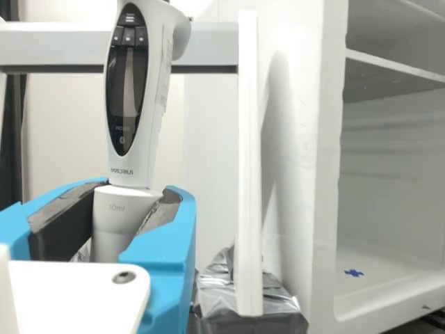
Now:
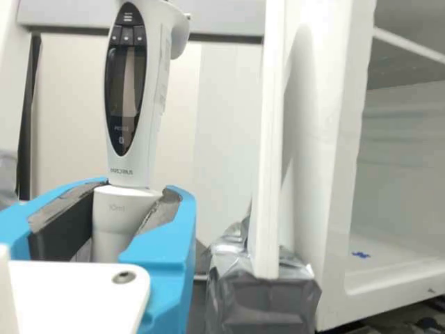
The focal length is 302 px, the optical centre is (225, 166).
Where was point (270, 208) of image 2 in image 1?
[251, 241]
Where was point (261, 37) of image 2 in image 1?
[236, 65]
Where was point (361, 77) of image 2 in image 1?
[337, 101]
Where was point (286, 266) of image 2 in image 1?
[271, 299]
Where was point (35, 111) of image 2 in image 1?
[25, 135]
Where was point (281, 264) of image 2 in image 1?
[266, 296]
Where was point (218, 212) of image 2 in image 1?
[208, 235]
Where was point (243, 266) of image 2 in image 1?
[226, 305]
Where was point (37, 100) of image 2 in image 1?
[26, 124]
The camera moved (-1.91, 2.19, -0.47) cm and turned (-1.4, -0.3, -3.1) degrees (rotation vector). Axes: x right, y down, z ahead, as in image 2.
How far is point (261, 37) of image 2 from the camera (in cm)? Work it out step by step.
In image 1: (236, 65)
Lens distortion: small
Corrected for the turn = (236, 65) rotated by (1.4, 0.3, 3.1) degrees = (243, 57)
Parallax in y = 57 - 37 = 20 px
Pixels from centre = 57 - 166 = -109 px
Depth = (focal length * move down - pixels from centre * move ahead) / parallax = (302 * 2.19 - (-109) * (-0.47)) / 20 = (661.38 - 51.23) / 20 = 610.15 / 20 = 30.5 cm
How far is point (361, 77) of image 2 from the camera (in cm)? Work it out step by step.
In image 1: (337, 101)
Lens distortion: small
Corrected for the turn = (337, 101) rotated by (1.4, 0.3, 3.1) degrees = (343, 99)
Parallax in y = 99 - 77 = 22 px
Pixels from centre = 99 - 166 = -67 px
Depth = (focal length * move down - pixels from centre * move ahead) / parallax = (302 * 2.19 - (-67) * (-0.47)) / 22 = (661.38 - 31.49) / 22 = 629.89 / 22 = 28.6 cm
